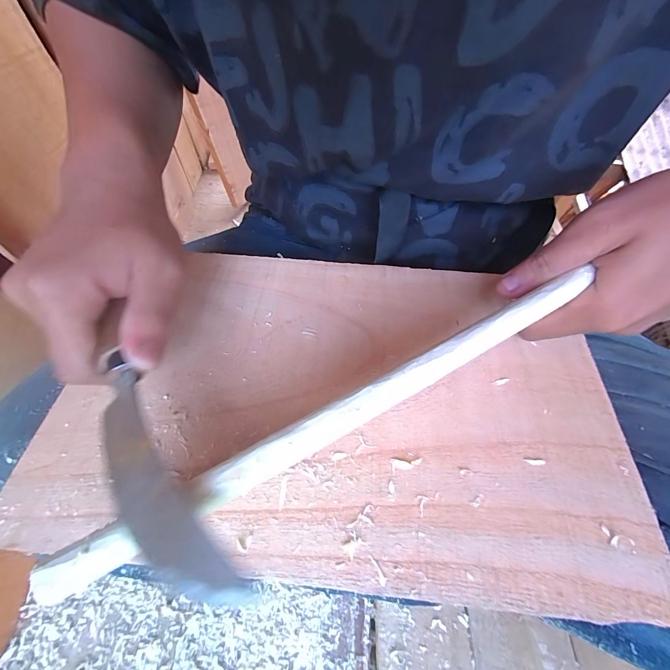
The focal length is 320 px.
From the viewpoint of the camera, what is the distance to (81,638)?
290mm

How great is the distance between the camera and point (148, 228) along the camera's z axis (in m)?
0.168

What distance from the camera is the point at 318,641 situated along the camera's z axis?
297 mm

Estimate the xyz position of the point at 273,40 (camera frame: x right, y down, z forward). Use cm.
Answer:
(-3.4, -16.2, 17.6)

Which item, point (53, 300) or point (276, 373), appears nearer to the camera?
point (53, 300)

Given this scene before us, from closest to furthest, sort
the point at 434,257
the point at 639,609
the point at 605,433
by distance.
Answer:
the point at 639,609
the point at 605,433
the point at 434,257

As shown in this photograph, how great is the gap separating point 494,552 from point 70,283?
9.09 inches

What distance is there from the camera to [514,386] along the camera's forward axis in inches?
7.75

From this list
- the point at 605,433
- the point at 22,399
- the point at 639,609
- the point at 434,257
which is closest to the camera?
the point at 639,609

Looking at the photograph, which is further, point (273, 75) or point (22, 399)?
point (22, 399)

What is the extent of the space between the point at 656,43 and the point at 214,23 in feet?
0.762

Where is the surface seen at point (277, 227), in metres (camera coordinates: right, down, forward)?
(-0.059, -0.111, 0.328)

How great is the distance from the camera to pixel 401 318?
0.226m

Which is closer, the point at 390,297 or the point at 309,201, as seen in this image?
the point at 390,297

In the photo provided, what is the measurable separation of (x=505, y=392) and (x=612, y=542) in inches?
3.21

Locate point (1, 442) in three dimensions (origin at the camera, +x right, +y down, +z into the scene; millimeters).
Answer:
(-203, 65, 194)

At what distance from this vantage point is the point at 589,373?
0.664 ft

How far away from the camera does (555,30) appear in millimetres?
148

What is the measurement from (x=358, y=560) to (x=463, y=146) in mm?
236

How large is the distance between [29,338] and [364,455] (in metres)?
0.327

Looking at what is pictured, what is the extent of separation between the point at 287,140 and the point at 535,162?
0.165 metres

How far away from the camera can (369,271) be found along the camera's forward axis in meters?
0.250

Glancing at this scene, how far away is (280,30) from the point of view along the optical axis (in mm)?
171
